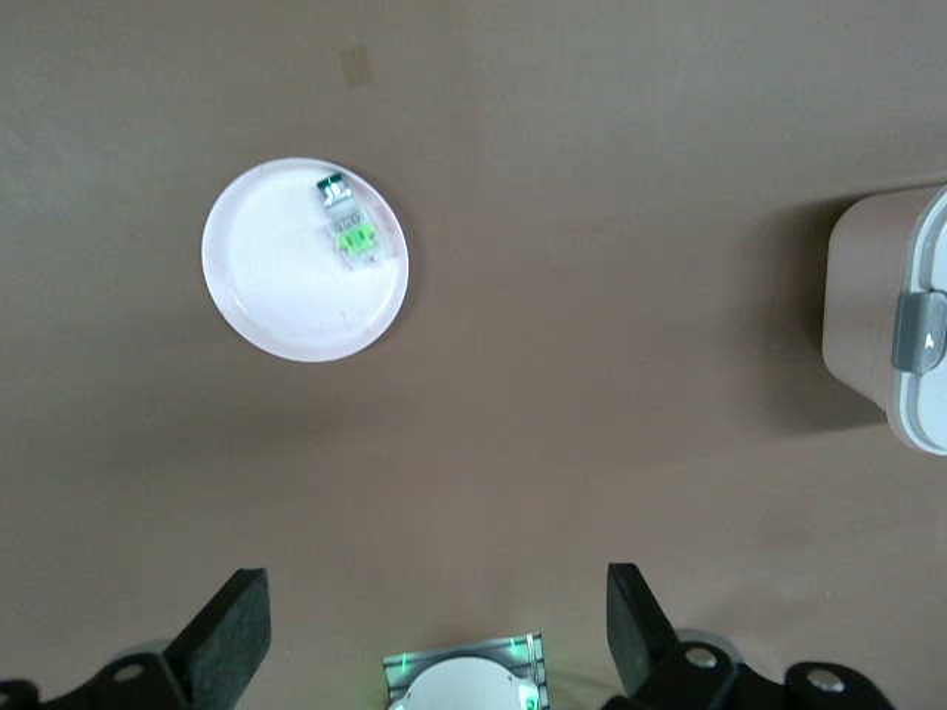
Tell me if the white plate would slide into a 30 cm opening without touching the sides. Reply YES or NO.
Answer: YES
